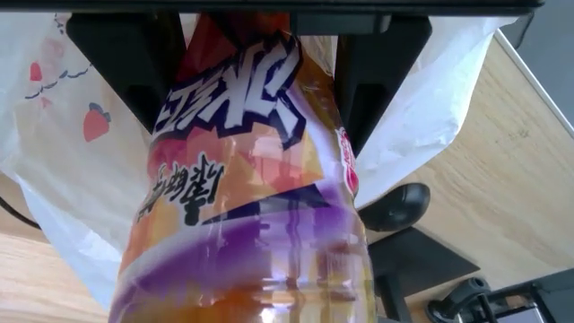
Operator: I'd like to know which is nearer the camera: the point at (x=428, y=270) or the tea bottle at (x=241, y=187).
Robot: Should be the tea bottle at (x=241, y=187).
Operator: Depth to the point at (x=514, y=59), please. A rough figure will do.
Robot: I'd estimate 211 mm.
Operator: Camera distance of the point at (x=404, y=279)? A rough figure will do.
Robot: Around 476 mm.
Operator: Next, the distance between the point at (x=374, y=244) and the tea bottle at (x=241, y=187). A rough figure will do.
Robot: The distance is about 377 mm.
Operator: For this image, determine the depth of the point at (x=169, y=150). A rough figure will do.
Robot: Maybe 70 mm.
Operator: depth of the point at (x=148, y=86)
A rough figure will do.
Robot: I'd estimate 83 mm.
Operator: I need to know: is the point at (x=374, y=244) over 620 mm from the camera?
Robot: Nope
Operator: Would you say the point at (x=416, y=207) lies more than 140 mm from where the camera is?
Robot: Yep
